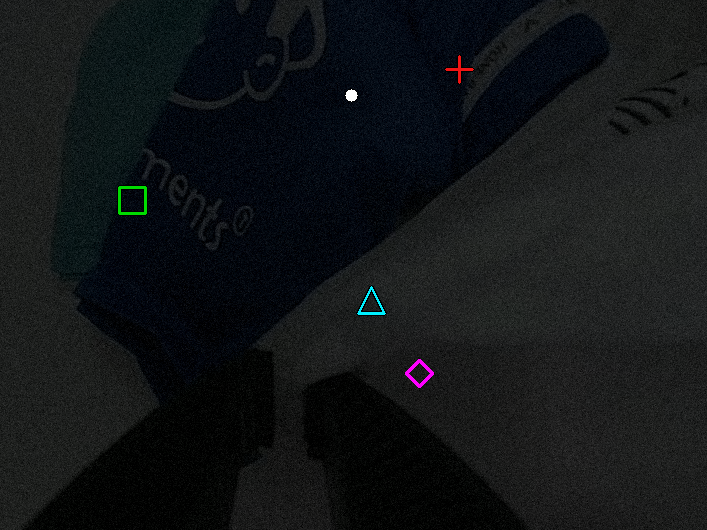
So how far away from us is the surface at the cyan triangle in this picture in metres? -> 0.150
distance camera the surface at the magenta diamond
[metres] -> 0.257
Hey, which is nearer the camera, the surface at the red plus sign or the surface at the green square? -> surface at the red plus sign
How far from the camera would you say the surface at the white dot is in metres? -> 0.215
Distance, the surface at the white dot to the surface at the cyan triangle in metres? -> 0.091
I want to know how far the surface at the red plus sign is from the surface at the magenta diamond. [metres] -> 0.113
